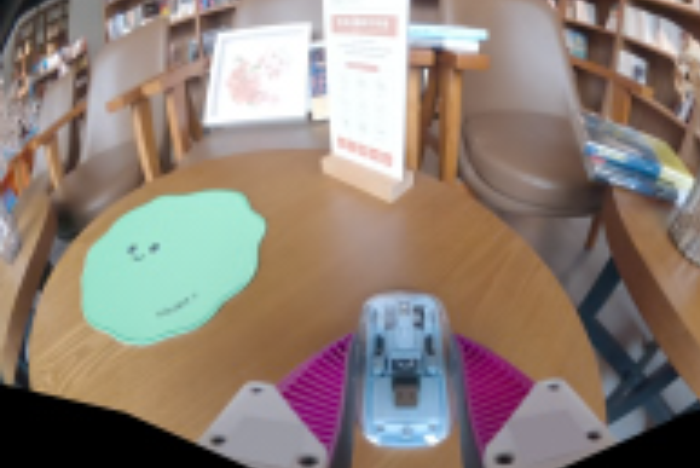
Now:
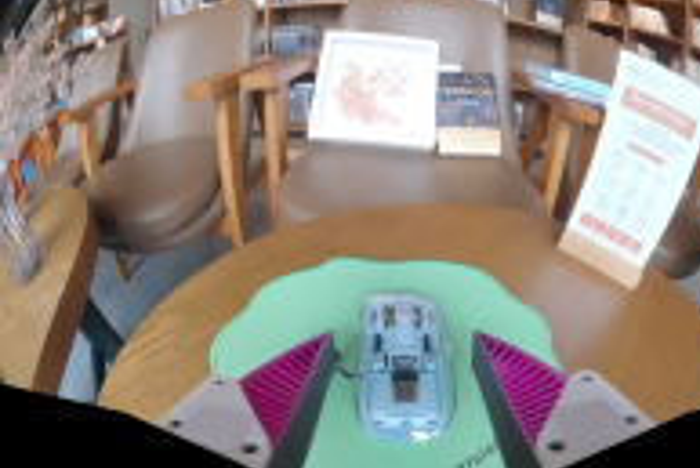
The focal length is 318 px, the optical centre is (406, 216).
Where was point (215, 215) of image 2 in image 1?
hidden
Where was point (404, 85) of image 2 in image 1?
[282, 66]
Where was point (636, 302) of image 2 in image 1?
[388, 213]
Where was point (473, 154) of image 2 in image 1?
hidden
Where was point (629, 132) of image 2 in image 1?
[343, 53]
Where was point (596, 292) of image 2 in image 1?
[339, 204]
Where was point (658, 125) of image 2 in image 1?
[363, 36]
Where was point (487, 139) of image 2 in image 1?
hidden
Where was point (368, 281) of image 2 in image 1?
[168, 209]
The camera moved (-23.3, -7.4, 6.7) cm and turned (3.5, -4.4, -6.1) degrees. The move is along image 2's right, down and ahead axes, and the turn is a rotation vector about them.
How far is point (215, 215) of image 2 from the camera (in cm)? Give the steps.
Match in image 1: hidden, so can't triangulate
Estimated depth ≈ 60.9 cm
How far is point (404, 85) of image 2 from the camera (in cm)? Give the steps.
Match in image 1: (282, 66)
Lens distortion: too large to triangulate
Estimated depth ≈ 72.9 cm
